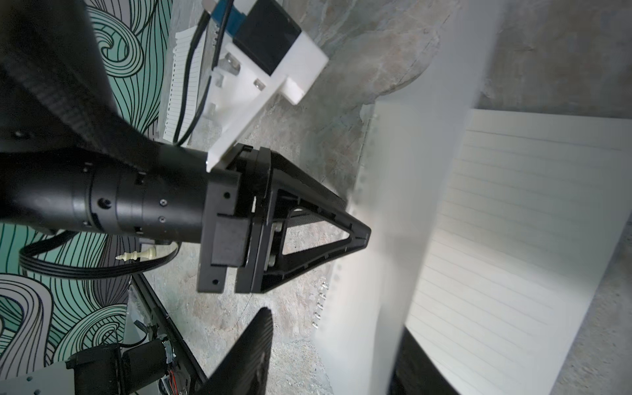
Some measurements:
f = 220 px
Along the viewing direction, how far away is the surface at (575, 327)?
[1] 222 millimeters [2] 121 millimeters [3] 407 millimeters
2
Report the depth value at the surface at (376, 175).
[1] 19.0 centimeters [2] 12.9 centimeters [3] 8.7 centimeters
1
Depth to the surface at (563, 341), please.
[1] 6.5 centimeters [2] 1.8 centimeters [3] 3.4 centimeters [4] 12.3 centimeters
4
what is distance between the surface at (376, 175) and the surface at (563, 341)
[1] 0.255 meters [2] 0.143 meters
2
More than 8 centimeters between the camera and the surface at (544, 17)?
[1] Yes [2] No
1
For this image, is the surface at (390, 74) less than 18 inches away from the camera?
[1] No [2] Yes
2
